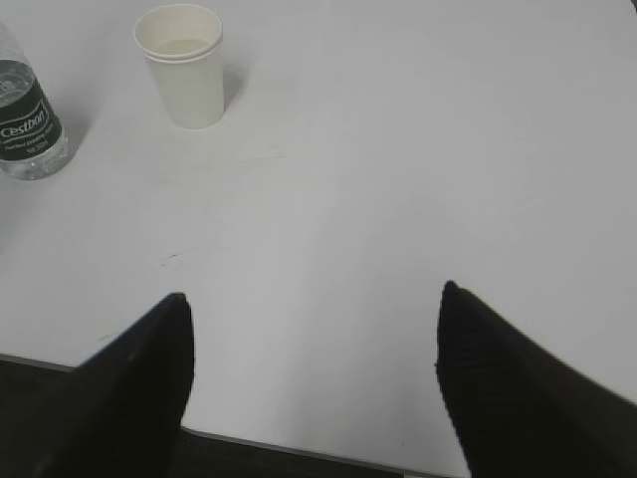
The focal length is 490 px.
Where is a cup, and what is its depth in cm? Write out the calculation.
Position in the image: (184, 65)
Opposite edges: (148, 67), (222, 65)
Size in pixels = sqrt((222 - 148)^2 + (67 - 65)^2) = 74 px
Physical size: about 5.8 cm
Depth = focal length * physical size / size in pixels = 490 * 5.8 / 74 = 38.4 cm
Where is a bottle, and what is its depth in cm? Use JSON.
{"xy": [27, 114], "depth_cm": 36.6}
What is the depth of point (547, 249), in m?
0.391
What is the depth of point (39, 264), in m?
0.368
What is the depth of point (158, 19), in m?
0.390
